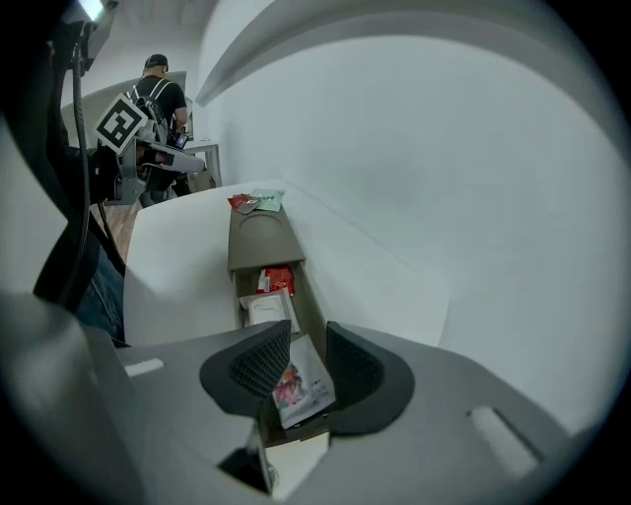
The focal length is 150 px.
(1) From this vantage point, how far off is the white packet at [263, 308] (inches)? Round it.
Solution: 8
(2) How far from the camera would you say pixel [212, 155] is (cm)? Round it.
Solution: 151
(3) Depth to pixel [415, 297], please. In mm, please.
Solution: 298
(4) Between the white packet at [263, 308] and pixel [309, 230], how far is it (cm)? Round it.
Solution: 25
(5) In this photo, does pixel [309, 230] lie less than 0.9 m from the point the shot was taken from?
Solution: yes
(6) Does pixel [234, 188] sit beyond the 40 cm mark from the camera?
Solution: yes
